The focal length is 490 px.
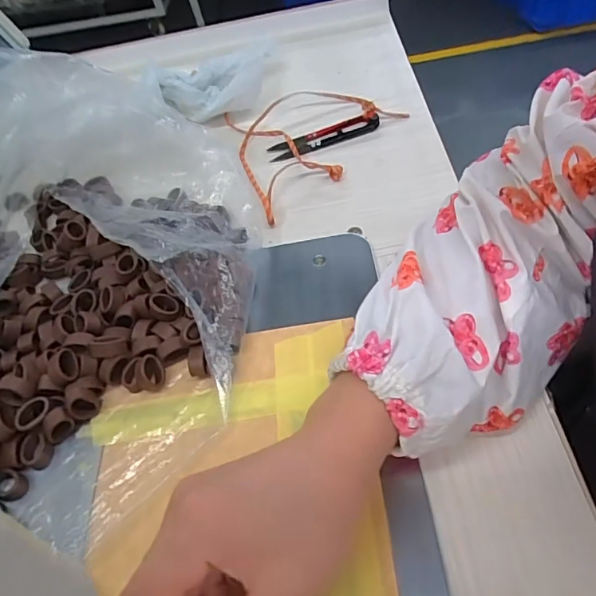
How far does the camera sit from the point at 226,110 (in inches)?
18.69

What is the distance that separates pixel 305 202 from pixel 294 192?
0.059 feet

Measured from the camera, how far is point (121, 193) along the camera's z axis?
1.563 feet

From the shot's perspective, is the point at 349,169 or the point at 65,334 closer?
the point at 65,334

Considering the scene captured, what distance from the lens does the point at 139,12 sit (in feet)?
7.578

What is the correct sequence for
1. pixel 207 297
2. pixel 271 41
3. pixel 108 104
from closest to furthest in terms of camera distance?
pixel 207 297, pixel 108 104, pixel 271 41

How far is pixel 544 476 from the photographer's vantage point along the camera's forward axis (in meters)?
0.246

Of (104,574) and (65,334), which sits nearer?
(104,574)

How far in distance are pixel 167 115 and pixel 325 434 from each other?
32.7 centimetres

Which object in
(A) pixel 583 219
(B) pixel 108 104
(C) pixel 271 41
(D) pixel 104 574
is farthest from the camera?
(C) pixel 271 41

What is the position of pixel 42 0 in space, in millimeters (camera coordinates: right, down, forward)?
(-1144, -1339, 2211)

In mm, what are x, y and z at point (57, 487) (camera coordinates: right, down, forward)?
(-132, 104, 291)

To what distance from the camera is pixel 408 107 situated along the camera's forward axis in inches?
17.56

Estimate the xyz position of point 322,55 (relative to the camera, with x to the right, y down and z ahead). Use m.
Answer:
(0.028, -0.277, 0.541)

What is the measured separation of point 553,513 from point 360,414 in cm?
11.0

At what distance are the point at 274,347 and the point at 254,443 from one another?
6.1 cm

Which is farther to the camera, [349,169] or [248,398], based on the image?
[349,169]

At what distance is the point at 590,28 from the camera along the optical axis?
2030 millimetres

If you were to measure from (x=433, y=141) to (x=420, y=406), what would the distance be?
27.3cm

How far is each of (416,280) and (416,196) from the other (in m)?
0.167

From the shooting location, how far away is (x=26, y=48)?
0.527 metres

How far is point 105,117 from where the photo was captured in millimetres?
408

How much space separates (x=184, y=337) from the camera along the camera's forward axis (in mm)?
316
